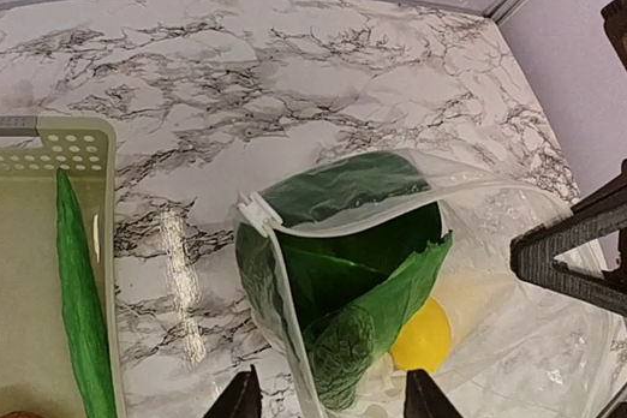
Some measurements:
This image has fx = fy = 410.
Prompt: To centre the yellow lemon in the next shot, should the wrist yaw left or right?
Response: right

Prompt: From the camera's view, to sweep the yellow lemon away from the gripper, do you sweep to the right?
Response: yes

